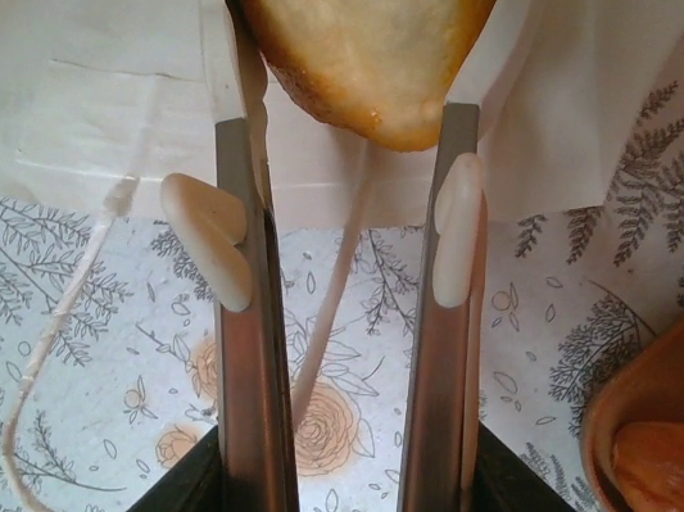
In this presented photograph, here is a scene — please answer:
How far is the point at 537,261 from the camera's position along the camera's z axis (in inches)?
7.86

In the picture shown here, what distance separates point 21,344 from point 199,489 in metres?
0.19

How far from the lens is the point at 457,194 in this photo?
0.261ft

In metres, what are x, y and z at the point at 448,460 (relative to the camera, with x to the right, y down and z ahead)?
(0.016, 0.030, 0.072)

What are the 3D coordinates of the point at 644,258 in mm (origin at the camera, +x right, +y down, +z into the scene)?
(118, 1, 196)

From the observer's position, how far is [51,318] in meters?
0.21

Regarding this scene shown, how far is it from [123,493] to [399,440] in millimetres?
119

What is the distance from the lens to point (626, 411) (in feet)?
0.59

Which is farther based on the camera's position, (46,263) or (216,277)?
(46,263)

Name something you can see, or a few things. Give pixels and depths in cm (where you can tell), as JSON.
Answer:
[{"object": "golden bun", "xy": [363, 42], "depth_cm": 11.0}, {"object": "white cord handle", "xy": [27, 389]}]

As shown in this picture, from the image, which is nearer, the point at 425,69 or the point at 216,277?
the point at 216,277

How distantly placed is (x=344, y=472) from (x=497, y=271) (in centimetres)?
10.1

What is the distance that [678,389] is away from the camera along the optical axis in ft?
0.60

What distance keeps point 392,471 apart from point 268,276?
0.14m

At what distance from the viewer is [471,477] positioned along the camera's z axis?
0.248 ft

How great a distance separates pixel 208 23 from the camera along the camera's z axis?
10.0cm

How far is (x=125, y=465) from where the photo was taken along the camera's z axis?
20.6 cm

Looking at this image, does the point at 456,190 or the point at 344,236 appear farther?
the point at 344,236
